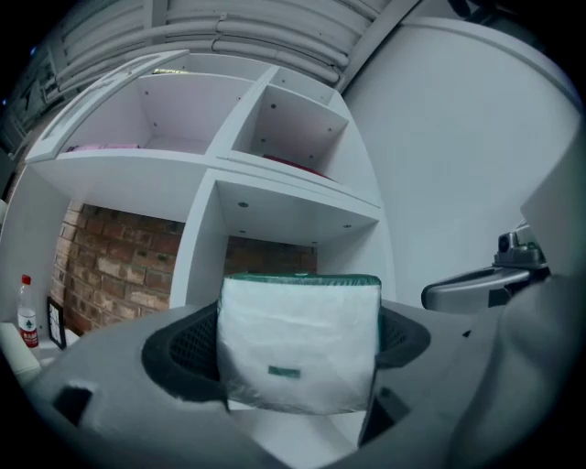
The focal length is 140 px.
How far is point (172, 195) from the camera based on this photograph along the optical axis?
0.193 meters

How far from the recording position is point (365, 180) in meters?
0.269

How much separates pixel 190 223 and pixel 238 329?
10.9cm

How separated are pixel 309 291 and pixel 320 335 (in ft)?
0.083

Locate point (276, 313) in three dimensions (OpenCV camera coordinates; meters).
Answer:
(-0.008, 0.039, 0.061)

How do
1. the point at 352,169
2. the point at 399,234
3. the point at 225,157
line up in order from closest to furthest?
1. the point at 225,157
2. the point at 352,169
3. the point at 399,234

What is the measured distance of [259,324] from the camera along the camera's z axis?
0.060m

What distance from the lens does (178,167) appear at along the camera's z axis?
0.441 ft

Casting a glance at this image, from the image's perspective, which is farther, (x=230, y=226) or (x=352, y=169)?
(x=352, y=169)

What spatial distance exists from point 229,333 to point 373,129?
3.507 ft

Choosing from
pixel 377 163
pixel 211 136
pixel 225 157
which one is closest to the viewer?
pixel 225 157

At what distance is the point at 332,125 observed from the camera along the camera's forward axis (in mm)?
352

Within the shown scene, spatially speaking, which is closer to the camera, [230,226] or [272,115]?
[230,226]

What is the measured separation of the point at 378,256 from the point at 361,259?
0.040 meters

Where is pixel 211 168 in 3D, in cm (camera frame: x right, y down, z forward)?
(-9.8, -7.8, 14.2)

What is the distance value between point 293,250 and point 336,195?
0.315 meters

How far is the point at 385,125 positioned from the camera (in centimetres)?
58.3

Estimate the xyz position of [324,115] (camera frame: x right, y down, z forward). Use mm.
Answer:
(91, -344, 327)

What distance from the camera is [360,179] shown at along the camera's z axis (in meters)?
0.284

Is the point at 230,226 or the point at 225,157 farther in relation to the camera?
the point at 230,226

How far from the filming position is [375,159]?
2.118 feet

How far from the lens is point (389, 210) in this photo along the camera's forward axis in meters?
0.552

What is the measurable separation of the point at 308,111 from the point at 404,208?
52.0 cm
